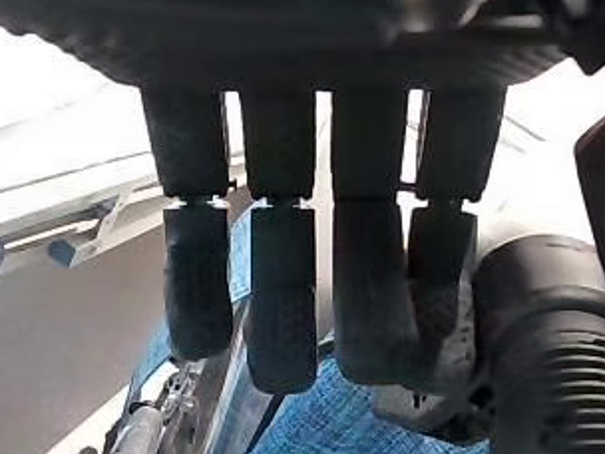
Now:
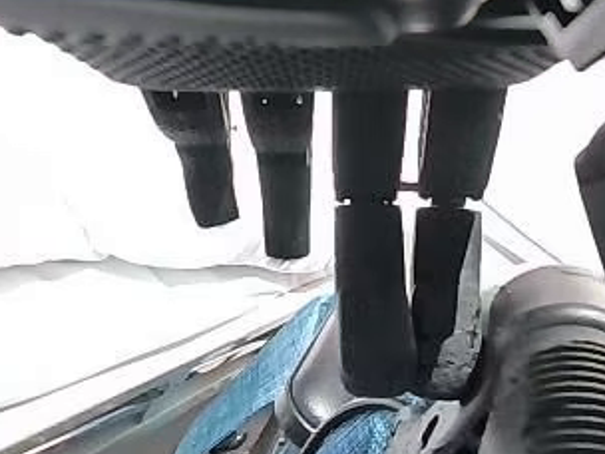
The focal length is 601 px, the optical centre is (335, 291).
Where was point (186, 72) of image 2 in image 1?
on the gripper
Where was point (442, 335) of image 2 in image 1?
moved
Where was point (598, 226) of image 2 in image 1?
on the gripper
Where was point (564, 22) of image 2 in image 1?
on the gripper
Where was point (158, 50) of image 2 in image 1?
on the gripper
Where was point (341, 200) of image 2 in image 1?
on the gripper
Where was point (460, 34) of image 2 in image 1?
on the gripper
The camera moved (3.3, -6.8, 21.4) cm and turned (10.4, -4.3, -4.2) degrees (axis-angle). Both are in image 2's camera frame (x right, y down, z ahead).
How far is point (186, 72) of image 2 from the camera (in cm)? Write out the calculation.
In image 1: it moves with the camera, so can't triangulate
Estimated depth: about 6.9 cm
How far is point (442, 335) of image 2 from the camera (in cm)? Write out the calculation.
In image 1: it moved, so can't triangulate
Estimated depth: about 10.2 cm
